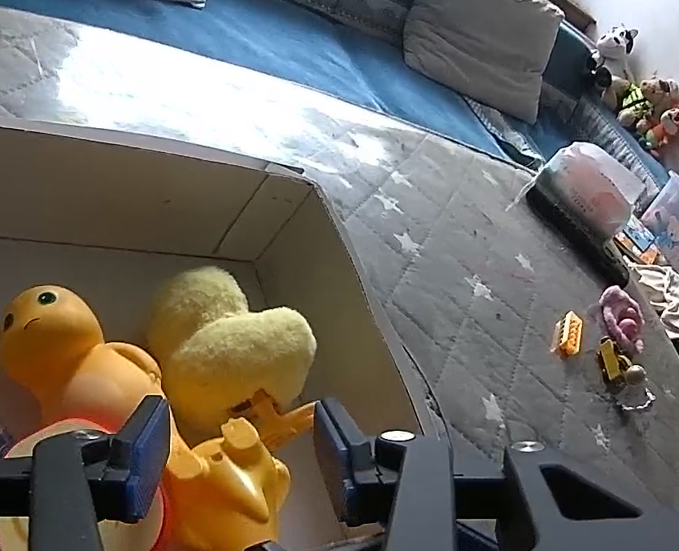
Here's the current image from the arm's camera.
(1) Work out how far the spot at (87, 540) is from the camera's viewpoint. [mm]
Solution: 65
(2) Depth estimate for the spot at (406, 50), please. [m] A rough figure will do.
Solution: 1.84
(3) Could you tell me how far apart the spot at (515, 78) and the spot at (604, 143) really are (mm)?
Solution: 481
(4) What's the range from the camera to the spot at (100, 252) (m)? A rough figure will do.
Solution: 0.28
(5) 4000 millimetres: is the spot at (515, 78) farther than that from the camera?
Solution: No.
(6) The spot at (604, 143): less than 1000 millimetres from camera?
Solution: No.
